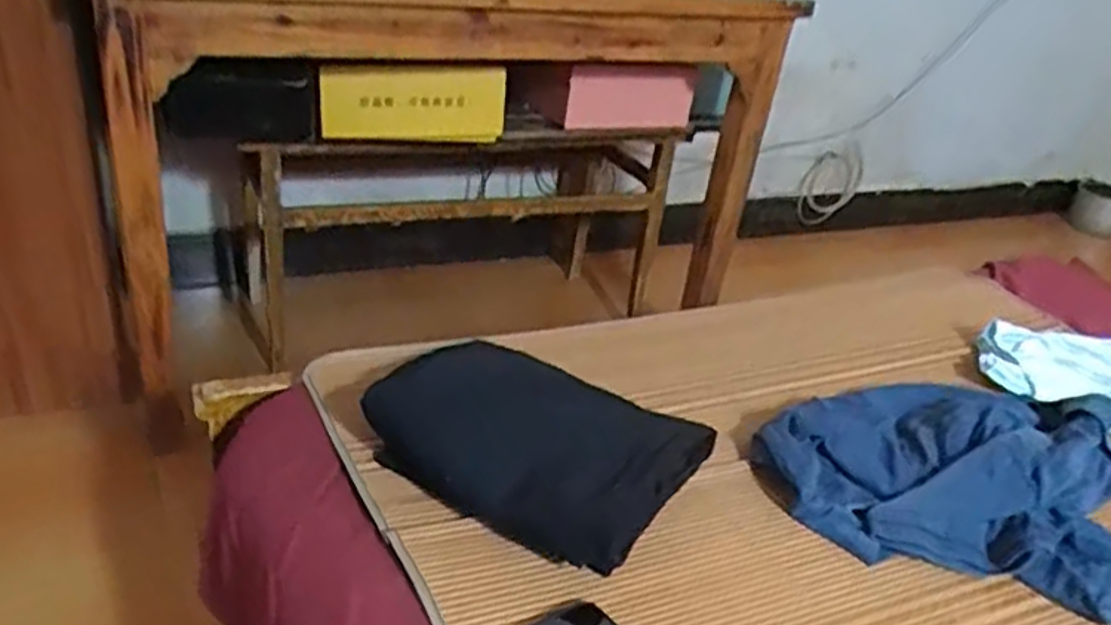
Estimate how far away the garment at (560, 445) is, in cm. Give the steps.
Opposite edges: (367, 387), (664, 505)
Physical span: about 29.2 cm
Apparent span = sqrt((664 - 367)^2 + (505 - 387)^2) = 320 px
Focal length: about 840 px
Distance from the camera = focal length * physical span / apparent span = 840 * 29.2 / 320 = 76.7 cm
